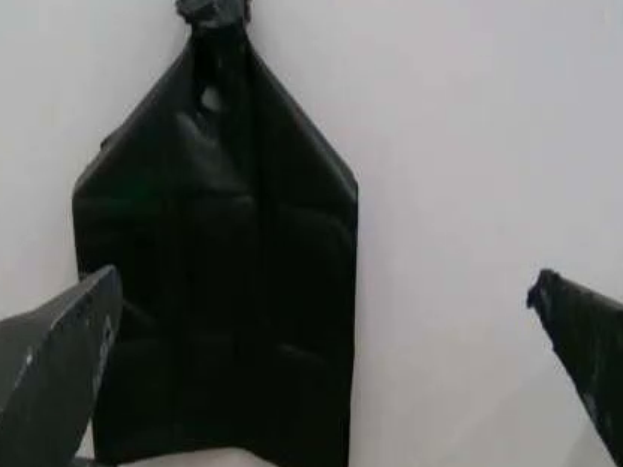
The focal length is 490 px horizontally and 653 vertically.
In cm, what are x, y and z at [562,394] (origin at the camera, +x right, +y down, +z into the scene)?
(27.6, 13.4, 54.8)

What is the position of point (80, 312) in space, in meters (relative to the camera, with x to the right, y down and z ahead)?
(-0.047, 0.012, 0.094)

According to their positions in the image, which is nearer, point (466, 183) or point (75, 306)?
point (75, 306)

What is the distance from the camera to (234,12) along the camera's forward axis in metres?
0.46

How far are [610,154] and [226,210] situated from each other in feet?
1.27

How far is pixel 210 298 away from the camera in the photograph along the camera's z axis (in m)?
0.52

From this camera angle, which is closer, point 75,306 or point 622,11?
point 75,306

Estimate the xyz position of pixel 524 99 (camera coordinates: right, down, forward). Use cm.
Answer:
(20.9, -9.9, 50.0)

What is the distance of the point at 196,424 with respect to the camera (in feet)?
1.81

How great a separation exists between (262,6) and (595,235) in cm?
38.3

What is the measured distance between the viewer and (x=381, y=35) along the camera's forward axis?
49.5 cm

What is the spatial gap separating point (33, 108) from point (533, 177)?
538 mm

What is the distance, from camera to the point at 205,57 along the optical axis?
47.6 cm

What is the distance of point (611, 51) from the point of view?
491mm

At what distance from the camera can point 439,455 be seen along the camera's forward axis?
1.859 ft

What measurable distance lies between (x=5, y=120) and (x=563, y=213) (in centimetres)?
60.9

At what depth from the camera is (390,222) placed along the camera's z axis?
0.53 metres

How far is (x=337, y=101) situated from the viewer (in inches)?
19.92

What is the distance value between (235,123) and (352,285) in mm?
168

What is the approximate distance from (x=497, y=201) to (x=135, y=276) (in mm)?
384

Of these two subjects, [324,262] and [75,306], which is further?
[324,262]
